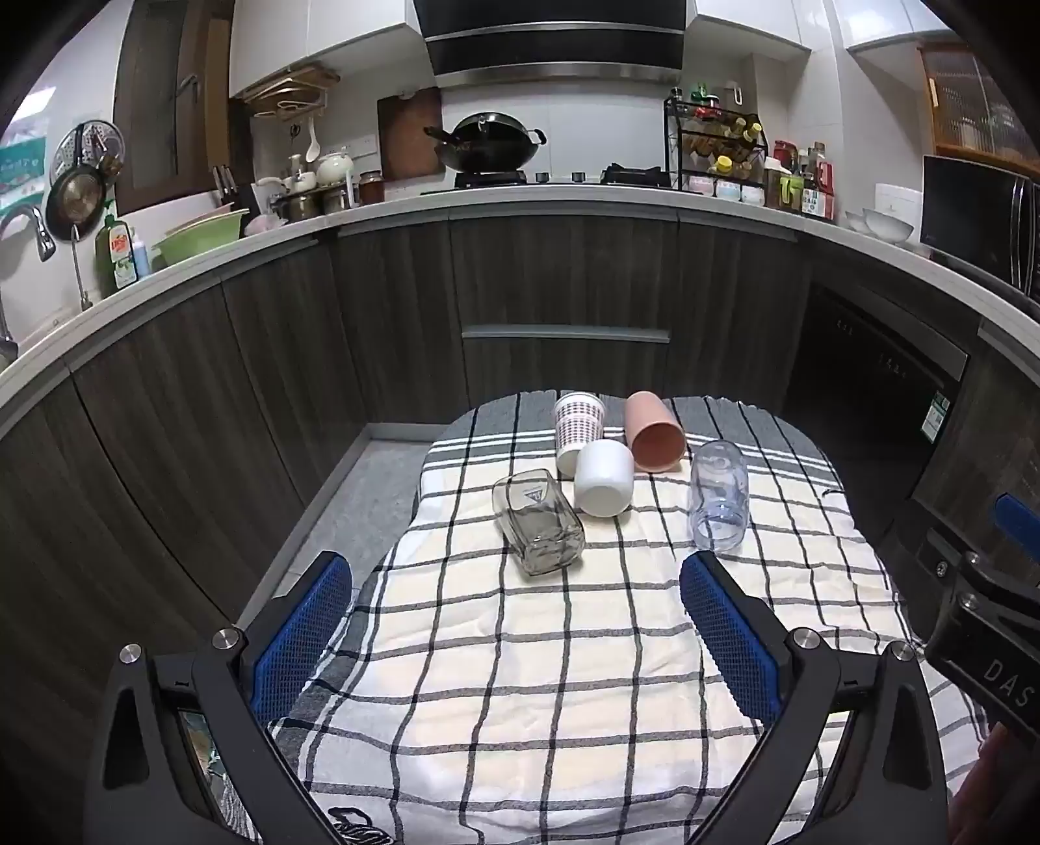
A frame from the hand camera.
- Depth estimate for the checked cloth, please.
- 30 cm
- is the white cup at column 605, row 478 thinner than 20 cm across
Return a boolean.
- true
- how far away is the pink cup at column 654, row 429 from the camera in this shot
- 48 cm
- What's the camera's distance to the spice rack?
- 100 cm
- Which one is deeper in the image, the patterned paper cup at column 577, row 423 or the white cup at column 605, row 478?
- the patterned paper cup
